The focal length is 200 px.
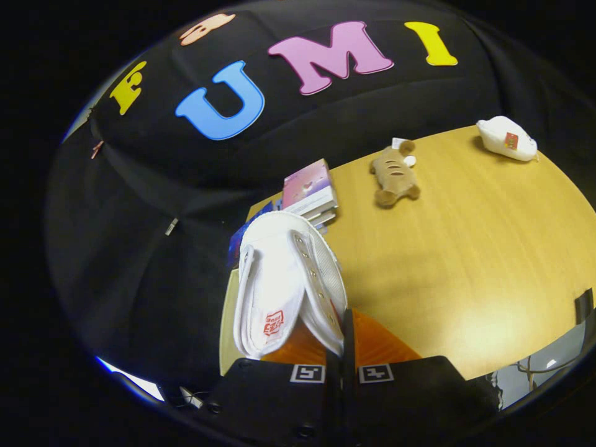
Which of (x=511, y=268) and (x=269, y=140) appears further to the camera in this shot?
(x=269, y=140)

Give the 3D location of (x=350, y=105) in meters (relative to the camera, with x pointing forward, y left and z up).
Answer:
(0.579, -0.154, 0.471)

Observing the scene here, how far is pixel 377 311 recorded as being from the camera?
33.9 centimetres

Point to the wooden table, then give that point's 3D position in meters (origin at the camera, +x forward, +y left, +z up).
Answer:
(474, 248), at (0.287, -0.340, -0.053)

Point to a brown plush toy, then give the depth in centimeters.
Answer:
[395, 176], 46.2 centimeters

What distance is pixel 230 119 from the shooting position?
64.1 centimetres

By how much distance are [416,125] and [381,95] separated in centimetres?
19.5

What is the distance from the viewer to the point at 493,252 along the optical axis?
0.251m

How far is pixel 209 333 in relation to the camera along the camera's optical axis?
2.720ft

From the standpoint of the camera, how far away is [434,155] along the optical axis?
0.503m

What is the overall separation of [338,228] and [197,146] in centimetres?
69.5

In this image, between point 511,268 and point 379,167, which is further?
point 379,167

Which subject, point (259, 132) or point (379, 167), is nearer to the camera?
point (379, 167)

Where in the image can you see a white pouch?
(506, 138)

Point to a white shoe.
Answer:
(287, 279)

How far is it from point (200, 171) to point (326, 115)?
0.598 m

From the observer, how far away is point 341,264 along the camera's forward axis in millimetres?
461

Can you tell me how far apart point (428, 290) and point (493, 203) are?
0.283 metres

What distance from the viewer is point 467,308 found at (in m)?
0.231

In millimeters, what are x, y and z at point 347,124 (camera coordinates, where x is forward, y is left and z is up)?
(637, -159, 412)

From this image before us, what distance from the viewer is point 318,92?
552mm
